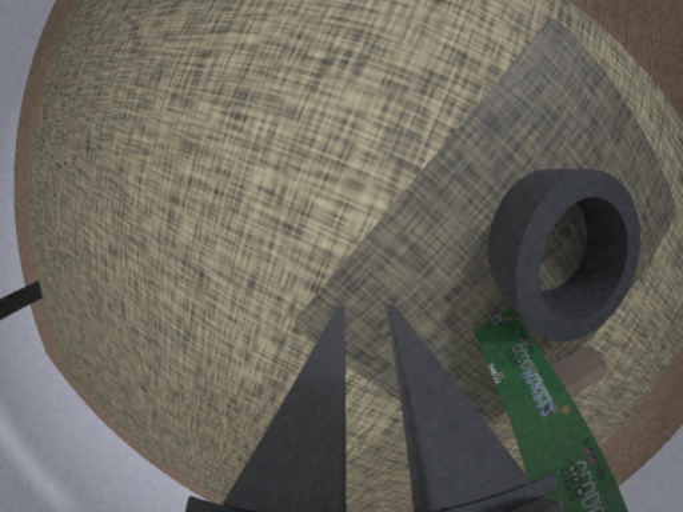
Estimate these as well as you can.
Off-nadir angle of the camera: 20°
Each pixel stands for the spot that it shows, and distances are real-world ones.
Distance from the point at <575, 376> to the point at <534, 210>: 17 cm
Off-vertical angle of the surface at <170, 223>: 90°
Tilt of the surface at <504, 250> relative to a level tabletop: 90°
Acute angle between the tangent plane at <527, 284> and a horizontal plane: 0°
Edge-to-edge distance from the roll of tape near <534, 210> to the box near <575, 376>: 7 cm
